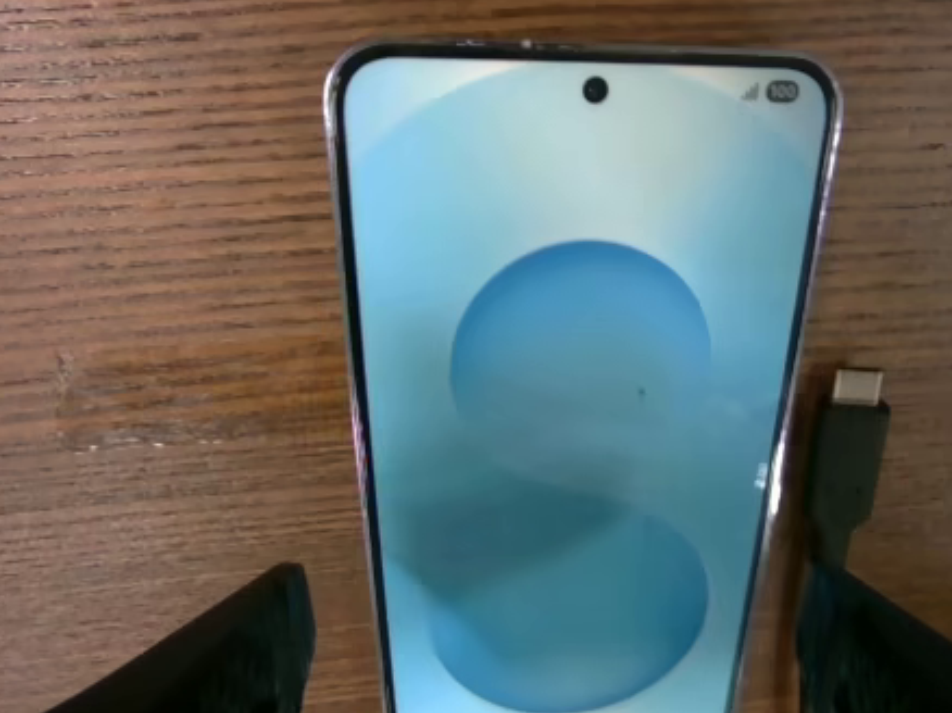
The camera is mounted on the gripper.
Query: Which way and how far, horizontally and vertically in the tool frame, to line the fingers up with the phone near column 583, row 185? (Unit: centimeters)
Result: right 0.4 and up 5.1
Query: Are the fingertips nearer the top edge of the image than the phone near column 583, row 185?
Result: no
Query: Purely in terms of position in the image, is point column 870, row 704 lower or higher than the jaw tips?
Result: lower
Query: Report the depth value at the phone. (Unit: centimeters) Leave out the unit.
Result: 9.4
